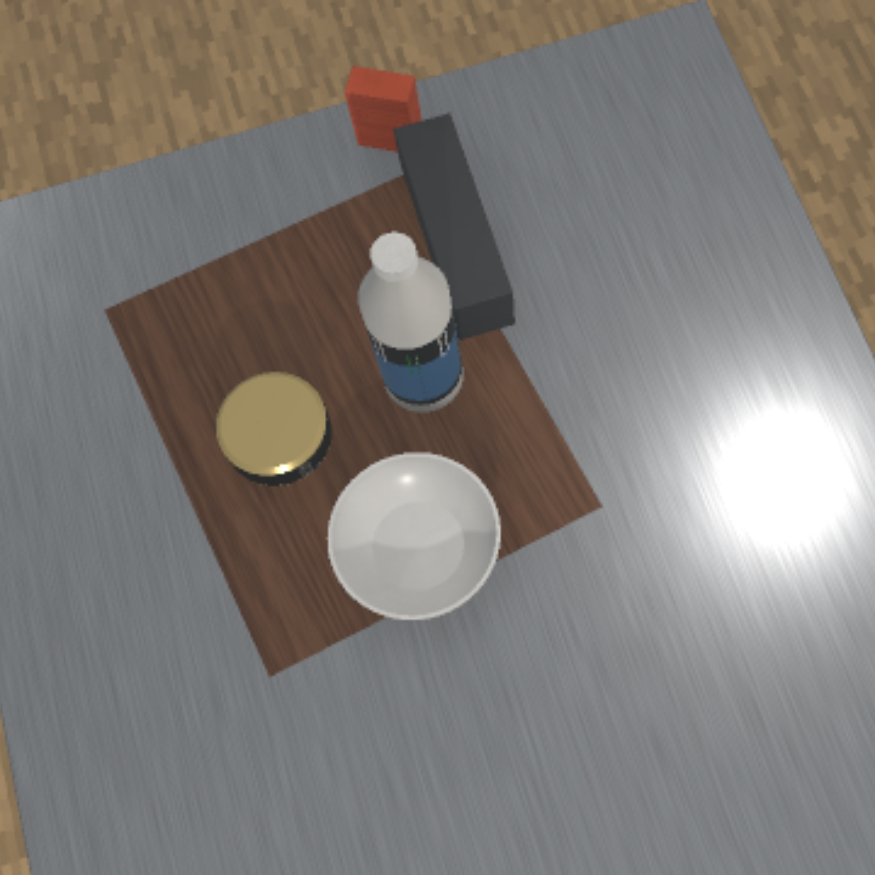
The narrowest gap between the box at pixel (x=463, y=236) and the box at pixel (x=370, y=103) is 0.3 inches.
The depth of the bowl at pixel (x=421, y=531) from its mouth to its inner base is 1.2 inches.
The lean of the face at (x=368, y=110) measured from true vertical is 0 deg.
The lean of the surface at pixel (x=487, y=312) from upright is 1 deg.
